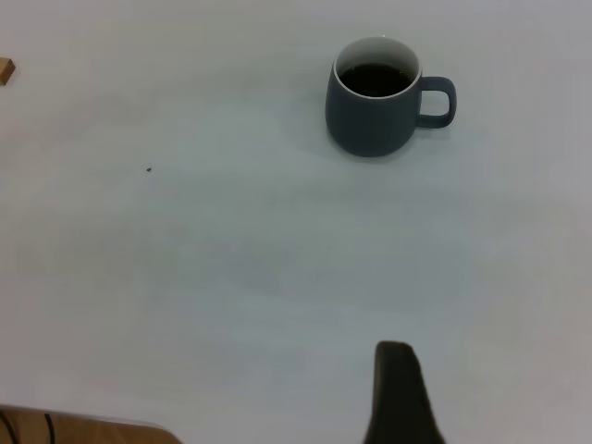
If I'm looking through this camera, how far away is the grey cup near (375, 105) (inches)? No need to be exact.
20 inches
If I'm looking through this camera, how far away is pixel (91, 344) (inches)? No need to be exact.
19 inches
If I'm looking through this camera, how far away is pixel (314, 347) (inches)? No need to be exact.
19 inches
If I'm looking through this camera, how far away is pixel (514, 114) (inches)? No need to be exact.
24 inches
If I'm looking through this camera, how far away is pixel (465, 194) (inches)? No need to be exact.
22 inches
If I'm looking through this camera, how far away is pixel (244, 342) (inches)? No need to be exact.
19 inches
